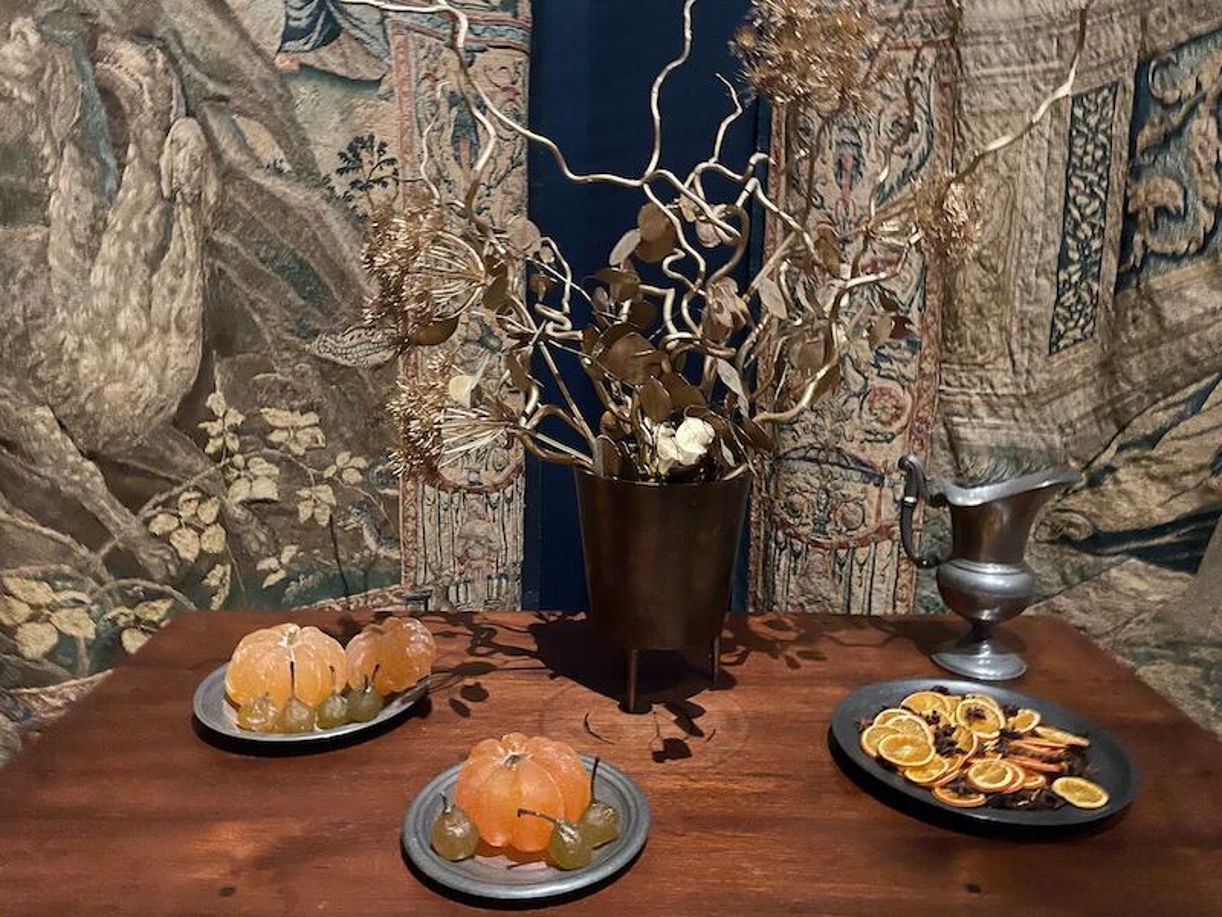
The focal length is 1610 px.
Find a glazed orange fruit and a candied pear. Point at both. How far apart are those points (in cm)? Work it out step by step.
Glazed orange fruit: pixel (521, 787), depth ≈ 113.9 cm
Candied pear: pixel (599, 816), depth ≈ 115.0 cm
Difference across the image ≈ 6.0 cm
Depth difference = 115.0 - 113.9 = 1.1 cm
Distance = sqrt(difference across the image^2 + depth difference^2) = sqrt(6.0^2 + 1.1^2) = 6.1 cm
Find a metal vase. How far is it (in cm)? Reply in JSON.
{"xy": [660, 561], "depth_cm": 130.2}
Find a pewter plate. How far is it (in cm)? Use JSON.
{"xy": [1051, 712], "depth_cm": 132.9}
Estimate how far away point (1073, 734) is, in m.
1.297
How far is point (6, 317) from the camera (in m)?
1.762
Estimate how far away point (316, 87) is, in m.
1.750
